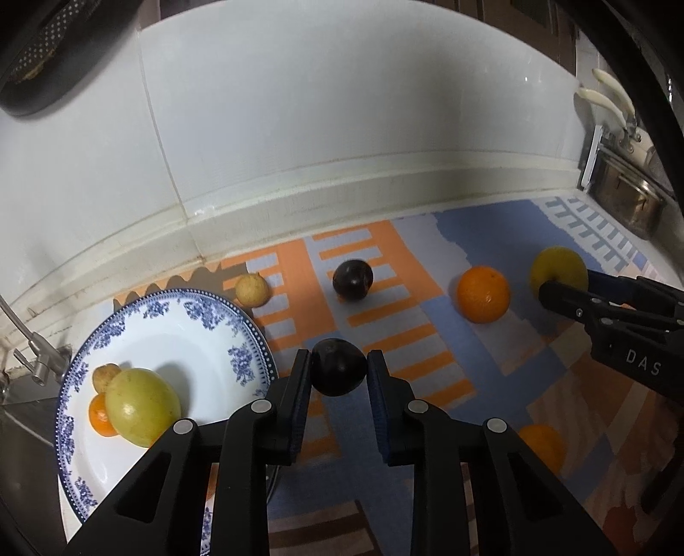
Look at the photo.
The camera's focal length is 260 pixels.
**Looking at this photo, what's the depth of the blue-patterned white plate at <179, 324>?
a. 174mm
b. 122mm**
a.

**Need the closer of the spot at <301, 231> and the yellow-green fruit at <141, 406> to the camera.
a. the yellow-green fruit at <141, 406>
b. the spot at <301, 231>**
a.

**What is the distance between the spot at <301, 231> and the blue-patterned white plate at <179, 324>, measured point to point?
a. 141mm
b. 90mm
c. 222mm
d. 58mm**
a.

**Depth to the dark plum at <338, 371>, please.
a. 216mm
b. 109mm**
b.

**Range to the small tan fruit at <252, 290>?
a. 180mm
b. 436mm
c. 280mm
d. 116mm**
a.

**which is deeper the spot at <554, 380> or the spot at <383, 269>
a. the spot at <554, 380>
b. the spot at <383, 269>**
b.

